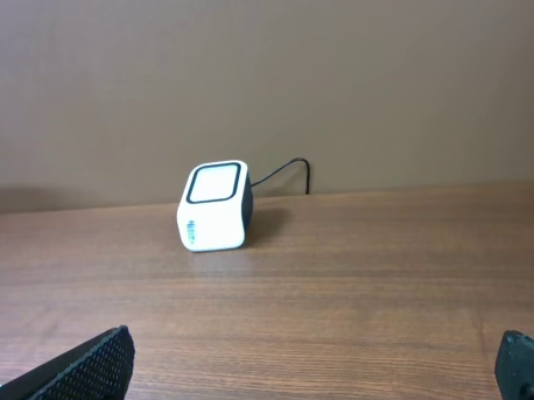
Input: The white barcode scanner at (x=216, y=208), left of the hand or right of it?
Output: Left, I think.
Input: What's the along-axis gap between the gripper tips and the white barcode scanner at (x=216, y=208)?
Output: 378 mm in the pointing direction.
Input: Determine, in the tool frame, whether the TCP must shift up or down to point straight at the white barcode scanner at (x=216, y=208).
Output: Go down.
